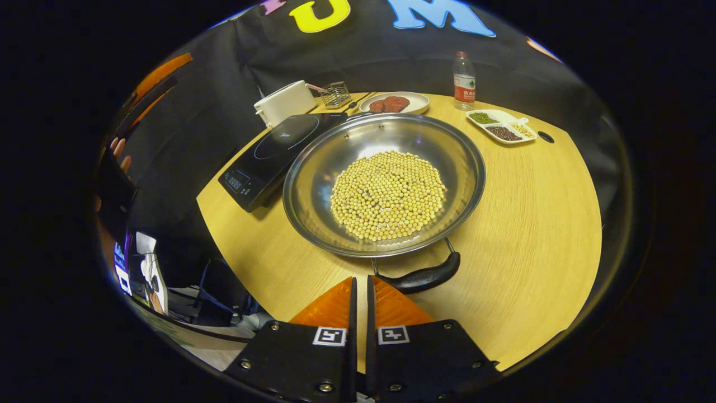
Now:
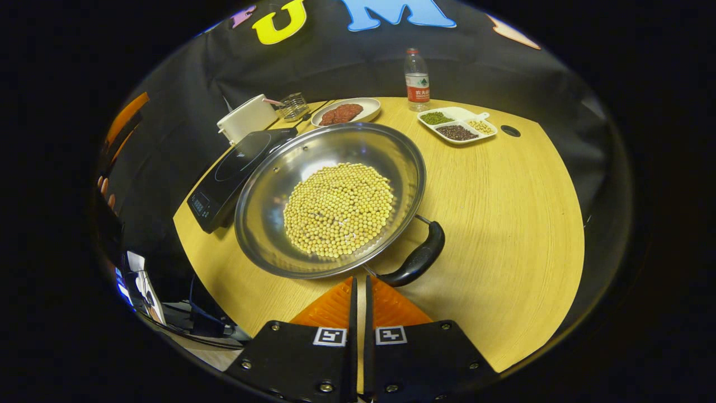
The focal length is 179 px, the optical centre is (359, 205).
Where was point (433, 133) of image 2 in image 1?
[483, 131]
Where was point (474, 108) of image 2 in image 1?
[513, 112]
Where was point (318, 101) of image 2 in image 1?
[358, 92]
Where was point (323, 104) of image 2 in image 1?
[365, 95]
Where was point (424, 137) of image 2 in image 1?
[475, 134]
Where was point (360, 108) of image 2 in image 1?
[407, 102]
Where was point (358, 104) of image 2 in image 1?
[405, 98]
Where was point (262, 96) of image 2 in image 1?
[302, 82]
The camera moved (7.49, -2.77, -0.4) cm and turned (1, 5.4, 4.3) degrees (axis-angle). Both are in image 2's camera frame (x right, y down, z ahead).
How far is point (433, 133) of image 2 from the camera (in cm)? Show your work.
Same point in image 1: (483, 131)
Lens distortion: too large to triangulate
Depth: about 33.7 cm
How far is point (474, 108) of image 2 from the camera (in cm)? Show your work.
Same point in image 1: (513, 112)
Lens distortion: too large to triangulate
Depth: about 37.6 cm
